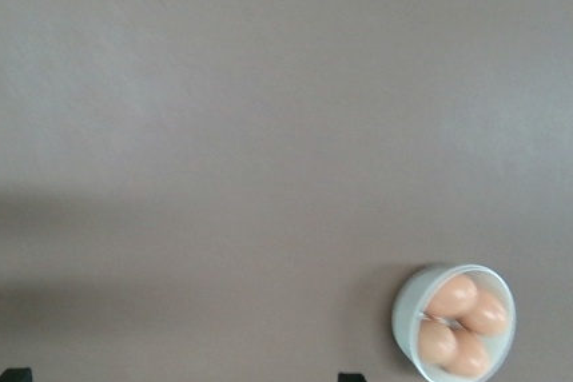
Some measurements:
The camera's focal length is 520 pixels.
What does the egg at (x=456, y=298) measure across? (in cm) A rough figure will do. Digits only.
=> 5
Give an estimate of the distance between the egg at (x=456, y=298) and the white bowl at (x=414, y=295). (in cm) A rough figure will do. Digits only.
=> 4
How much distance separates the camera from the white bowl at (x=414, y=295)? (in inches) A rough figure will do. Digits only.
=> 19
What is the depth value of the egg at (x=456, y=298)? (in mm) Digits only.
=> 469
